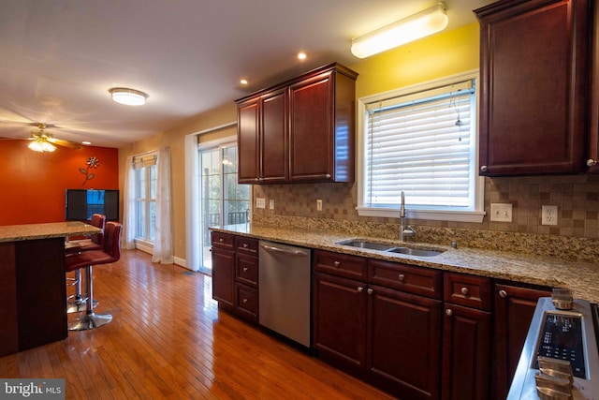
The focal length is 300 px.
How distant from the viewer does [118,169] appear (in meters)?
7.41

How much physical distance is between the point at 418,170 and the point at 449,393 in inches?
58.3

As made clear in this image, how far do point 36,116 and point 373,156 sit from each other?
16.2 ft

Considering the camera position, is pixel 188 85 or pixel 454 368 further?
pixel 188 85

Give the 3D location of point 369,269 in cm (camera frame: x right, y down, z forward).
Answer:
(44, 44, 193)

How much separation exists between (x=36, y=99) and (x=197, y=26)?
2906 mm

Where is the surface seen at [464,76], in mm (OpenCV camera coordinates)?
(1130, -845, 2078)

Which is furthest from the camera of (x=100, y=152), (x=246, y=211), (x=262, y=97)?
(x=100, y=152)

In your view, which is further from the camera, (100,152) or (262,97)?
(100,152)

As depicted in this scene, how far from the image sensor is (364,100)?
2.62 meters

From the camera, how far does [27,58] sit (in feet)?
8.39

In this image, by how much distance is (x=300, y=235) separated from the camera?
2.64 m

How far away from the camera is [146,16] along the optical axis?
198cm

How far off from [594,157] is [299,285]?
73.9 inches

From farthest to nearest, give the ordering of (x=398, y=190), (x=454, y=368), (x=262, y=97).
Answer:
1. (x=262, y=97)
2. (x=398, y=190)
3. (x=454, y=368)

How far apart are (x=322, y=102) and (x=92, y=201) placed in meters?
6.45

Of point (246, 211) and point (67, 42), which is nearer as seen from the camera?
point (67, 42)

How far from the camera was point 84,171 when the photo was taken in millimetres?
6934

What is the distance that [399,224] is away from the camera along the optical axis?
2.43 meters

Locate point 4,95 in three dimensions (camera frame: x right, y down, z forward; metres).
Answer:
(-3.37, -1.20, 3.47)

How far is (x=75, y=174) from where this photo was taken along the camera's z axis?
22.4ft

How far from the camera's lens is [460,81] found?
2.10m

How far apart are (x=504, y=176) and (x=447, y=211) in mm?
468
